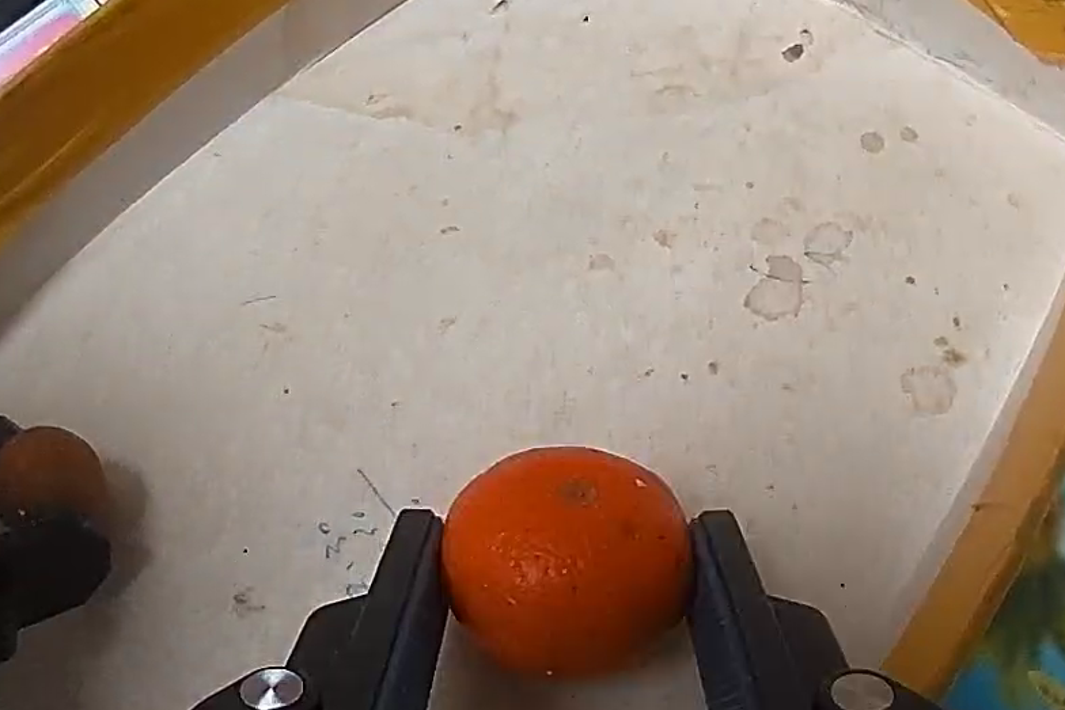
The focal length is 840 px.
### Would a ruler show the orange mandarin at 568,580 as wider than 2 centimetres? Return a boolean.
true

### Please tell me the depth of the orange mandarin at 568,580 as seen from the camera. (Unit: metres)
Looks like 0.101 metres.

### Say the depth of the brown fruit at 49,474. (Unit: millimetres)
It's about 126 millimetres away.

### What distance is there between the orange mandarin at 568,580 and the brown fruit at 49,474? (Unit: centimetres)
Straight line: 9.4 centimetres.

